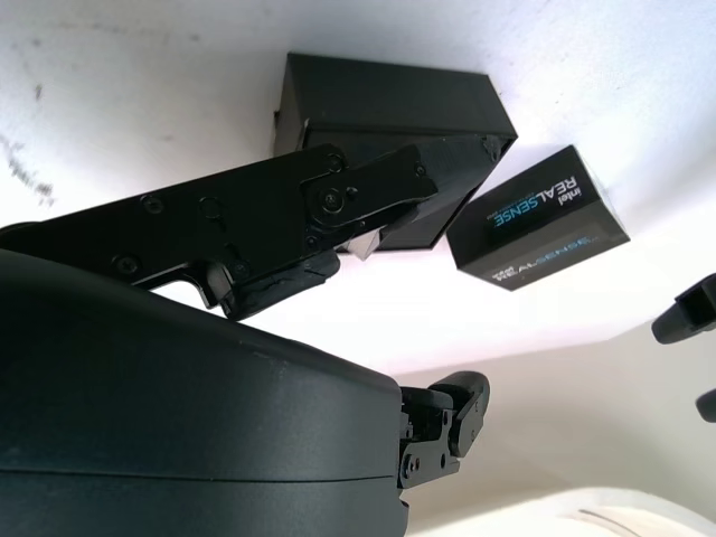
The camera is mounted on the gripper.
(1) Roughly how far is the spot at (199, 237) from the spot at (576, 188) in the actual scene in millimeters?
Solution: 225 millimetres.
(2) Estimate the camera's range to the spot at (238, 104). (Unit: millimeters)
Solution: 172 millimetres.
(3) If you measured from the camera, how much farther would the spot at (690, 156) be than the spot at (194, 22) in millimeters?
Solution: 155 millimetres.
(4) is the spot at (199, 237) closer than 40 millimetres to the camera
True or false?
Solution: False.
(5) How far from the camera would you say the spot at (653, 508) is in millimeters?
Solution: 857 millimetres.
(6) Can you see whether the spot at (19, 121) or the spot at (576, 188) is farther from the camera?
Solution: The spot at (576, 188).
